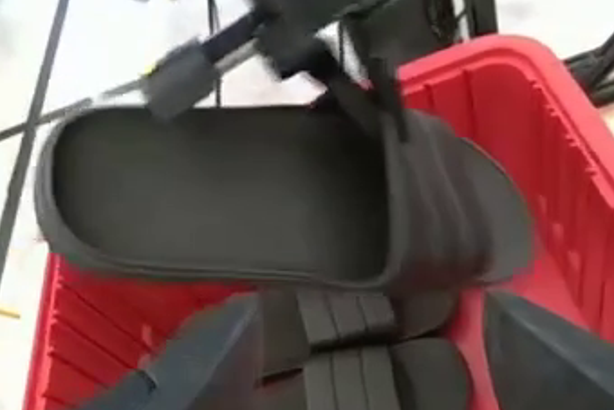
1. For the thong slide at (260, 195), is its width over 20 cm?
no
2. From where this photo was taken, how far away is the thong slide at (260, 195)?
29.6 cm
3. Depth of the textured footbed at (432, 376) from the viewer?
48.6 cm
